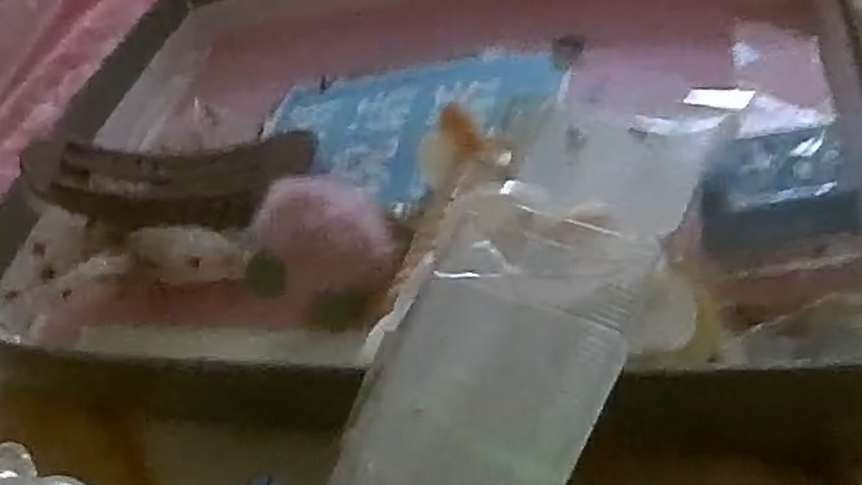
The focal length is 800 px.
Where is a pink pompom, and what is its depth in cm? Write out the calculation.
Position in the image: (332, 239)
Endpoints: (250, 234), (393, 234)
Apparent size = 393 - 250 = 143 px
True size ~ 4.1 cm
Distance from the camera = focal length * true size / apparent size = 800 * 4.1 / 143 = 22.9 cm
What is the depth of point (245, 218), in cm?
25.6
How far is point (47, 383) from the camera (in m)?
0.248
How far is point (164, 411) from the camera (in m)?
0.234
